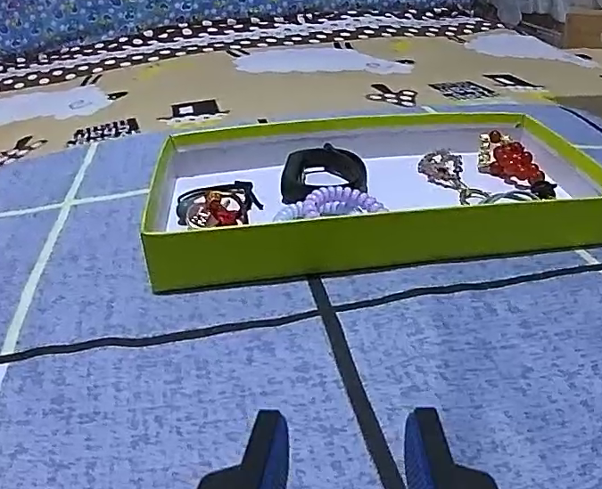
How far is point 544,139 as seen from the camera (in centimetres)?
38.2

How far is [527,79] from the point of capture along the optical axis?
35.61 inches

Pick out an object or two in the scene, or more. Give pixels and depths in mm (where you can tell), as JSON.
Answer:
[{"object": "metal brooch", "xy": [444, 167], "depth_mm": 376}, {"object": "blue cloth", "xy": [173, 428], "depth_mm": 195}, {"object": "shallow lime-green tray", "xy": [387, 246], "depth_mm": 276}, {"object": "purple coil hair tie", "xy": [333, 204]}, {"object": "red-beaded black hair tie", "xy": [217, 206]}]

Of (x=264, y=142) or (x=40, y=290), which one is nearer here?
(x=40, y=290)

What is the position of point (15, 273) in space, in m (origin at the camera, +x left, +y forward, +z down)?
(0.170, 0.296, 0.015)

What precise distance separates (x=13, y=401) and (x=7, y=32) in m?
1.363

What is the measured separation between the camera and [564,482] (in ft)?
0.529

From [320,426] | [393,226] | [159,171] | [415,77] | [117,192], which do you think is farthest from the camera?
[415,77]

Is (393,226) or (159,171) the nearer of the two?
(393,226)

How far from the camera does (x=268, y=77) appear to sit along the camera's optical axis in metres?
0.938

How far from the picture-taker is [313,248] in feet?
0.891

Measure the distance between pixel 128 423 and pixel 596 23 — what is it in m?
1.463

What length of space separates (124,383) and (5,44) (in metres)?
1.381

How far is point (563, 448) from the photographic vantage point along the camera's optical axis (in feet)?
0.572

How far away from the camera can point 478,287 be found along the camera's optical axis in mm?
261

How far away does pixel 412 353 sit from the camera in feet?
0.732

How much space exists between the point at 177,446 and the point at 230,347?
0.057 m

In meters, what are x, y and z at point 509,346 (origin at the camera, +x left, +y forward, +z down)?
(-0.091, 0.224, 0.044)
